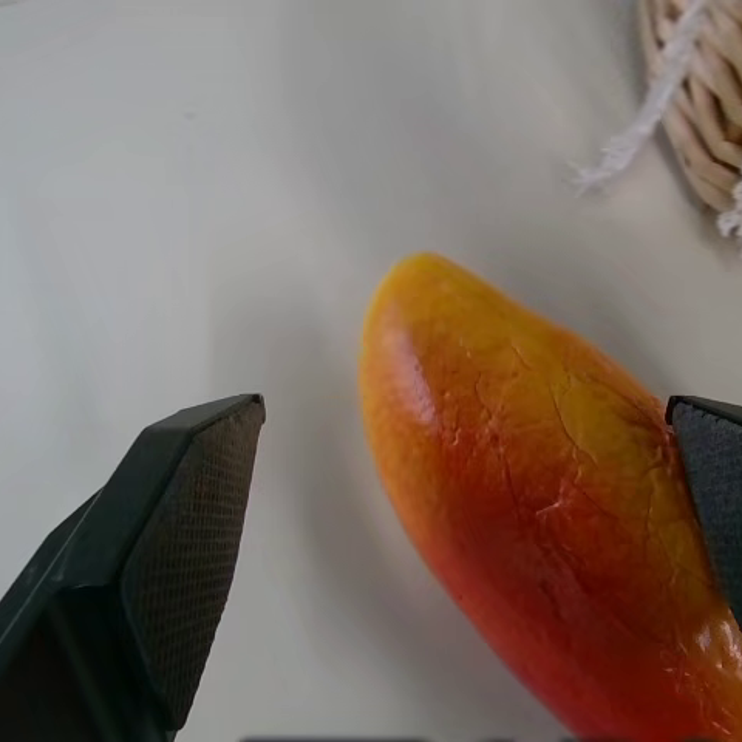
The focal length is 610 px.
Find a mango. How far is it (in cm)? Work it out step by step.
Location: (527, 459)
Edges: (431, 568), (681, 466)
Size in pixels = √((681 - 431)² + (568 - 466)²) = 270 px
Real size ≈ 4.6 cm
Depth = focal length × real size / size in pixels = 610 × 4.6 / 270 = 10.4 cm
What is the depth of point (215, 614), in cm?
8.0
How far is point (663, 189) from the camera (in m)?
0.18
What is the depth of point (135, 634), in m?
0.06
